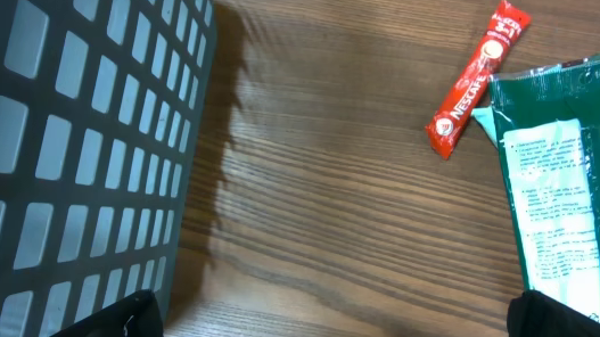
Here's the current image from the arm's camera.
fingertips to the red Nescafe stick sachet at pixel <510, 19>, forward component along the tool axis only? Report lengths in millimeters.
Around 294 mm
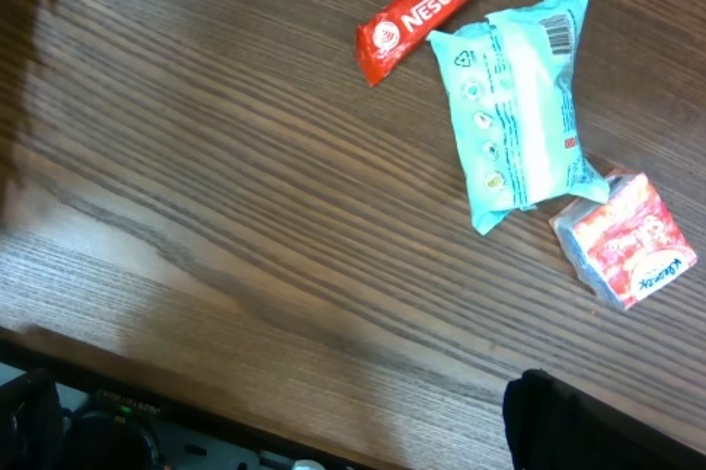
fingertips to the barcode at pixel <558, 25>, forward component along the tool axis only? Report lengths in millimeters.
Around 196 mm
